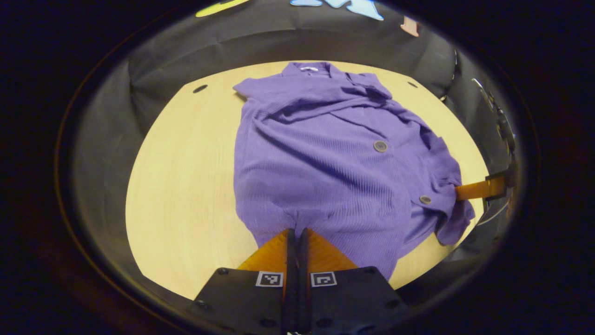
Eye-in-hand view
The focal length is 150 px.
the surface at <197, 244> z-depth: 0.148 m
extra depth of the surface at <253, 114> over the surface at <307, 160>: 0.034 m
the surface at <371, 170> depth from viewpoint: 0.189 m
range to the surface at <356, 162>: 0.197 m
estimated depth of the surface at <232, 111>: 0.278 m
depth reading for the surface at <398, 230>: 0.144 m
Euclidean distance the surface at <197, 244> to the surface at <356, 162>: 0.263 m
